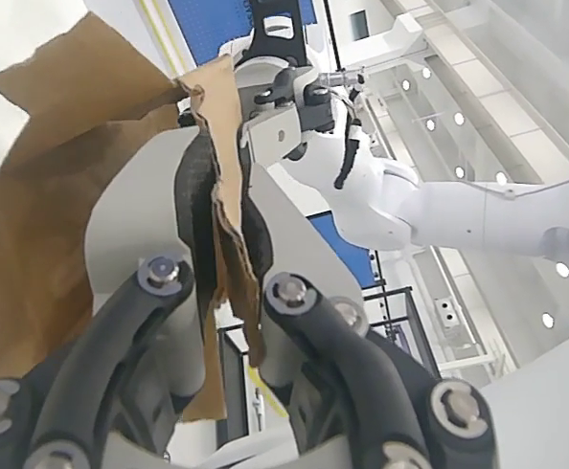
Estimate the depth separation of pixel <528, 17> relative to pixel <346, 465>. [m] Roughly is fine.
5.25
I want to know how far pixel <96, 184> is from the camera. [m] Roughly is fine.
0.15
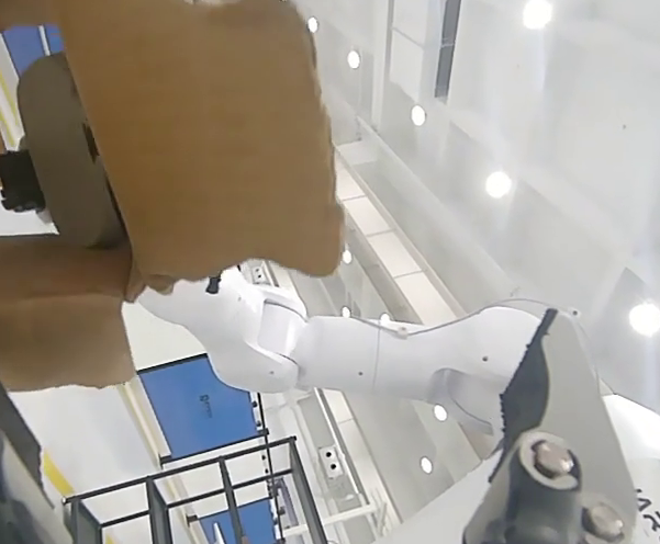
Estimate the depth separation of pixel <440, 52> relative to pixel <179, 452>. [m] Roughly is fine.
1.03
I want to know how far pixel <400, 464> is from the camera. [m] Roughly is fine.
5.91
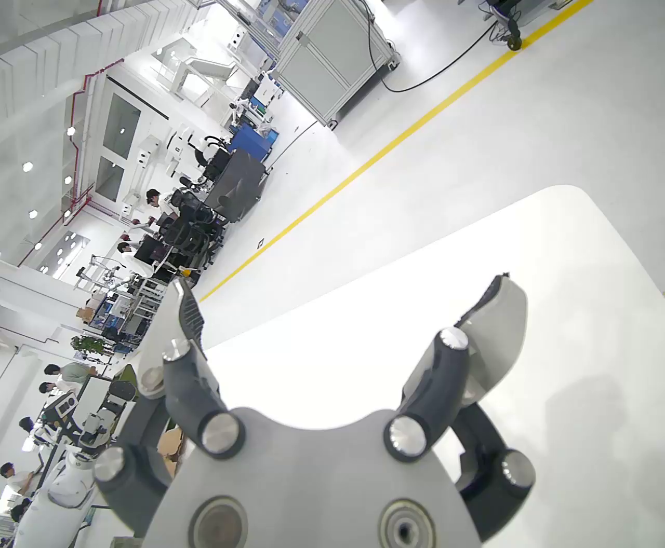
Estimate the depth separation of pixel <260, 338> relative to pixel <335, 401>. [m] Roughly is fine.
0.23
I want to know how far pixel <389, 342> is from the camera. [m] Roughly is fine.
0.32
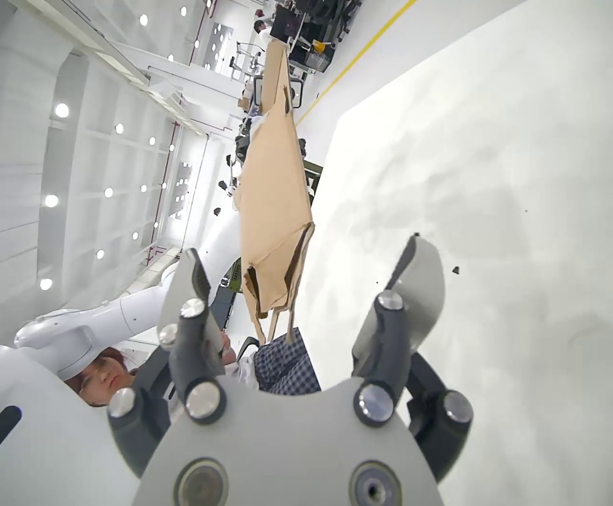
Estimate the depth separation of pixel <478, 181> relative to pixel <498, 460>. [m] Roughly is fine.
0.07
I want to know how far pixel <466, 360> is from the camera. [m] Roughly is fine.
0.19
